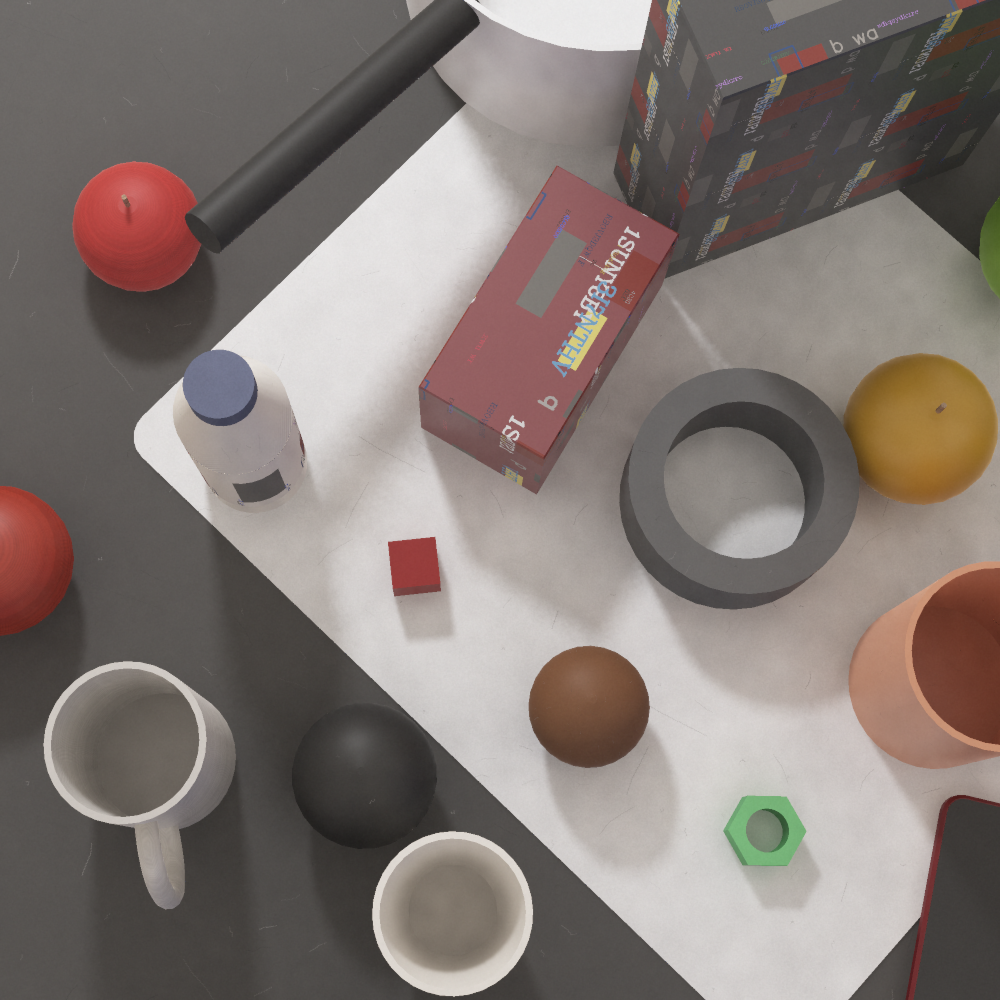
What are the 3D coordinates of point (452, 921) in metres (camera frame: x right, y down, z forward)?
(-0.022, 0.198, 0.840)

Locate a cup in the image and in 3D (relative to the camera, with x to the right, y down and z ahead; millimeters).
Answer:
[452, 913], at (-22, 194, 840)

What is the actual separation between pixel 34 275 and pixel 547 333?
0.272m

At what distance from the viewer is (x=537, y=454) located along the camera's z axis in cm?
81.4

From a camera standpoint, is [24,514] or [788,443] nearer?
[24,514]

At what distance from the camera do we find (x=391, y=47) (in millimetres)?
804

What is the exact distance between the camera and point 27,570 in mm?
814

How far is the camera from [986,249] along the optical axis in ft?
2.882

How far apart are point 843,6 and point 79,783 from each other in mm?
463

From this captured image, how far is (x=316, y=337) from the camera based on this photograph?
901 mm

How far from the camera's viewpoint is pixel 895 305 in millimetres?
913

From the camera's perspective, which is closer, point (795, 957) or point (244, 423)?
point (244, 423)

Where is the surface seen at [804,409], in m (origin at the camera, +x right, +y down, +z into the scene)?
(0.145, -0.043, 0.850)

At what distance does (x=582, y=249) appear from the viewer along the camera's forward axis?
0.835 metres

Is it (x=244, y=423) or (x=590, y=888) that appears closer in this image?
(x=244, y=423)

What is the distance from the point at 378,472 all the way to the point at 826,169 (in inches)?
10.28

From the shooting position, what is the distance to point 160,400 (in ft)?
2.928

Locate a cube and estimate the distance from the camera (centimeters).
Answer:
[414,566], 85.5 centimeters

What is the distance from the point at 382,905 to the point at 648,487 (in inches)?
9.01
